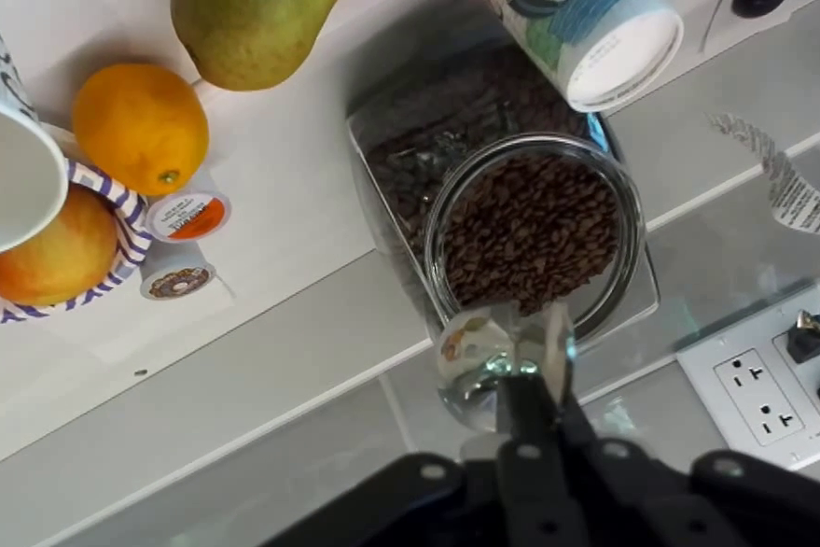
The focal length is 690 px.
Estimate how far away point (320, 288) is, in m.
0.62
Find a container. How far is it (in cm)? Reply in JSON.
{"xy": [580, 150], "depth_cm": 36.0}
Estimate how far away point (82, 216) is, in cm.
37.3
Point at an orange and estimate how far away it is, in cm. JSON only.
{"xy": [141, 129], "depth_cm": 32.5}
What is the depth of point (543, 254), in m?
0.50
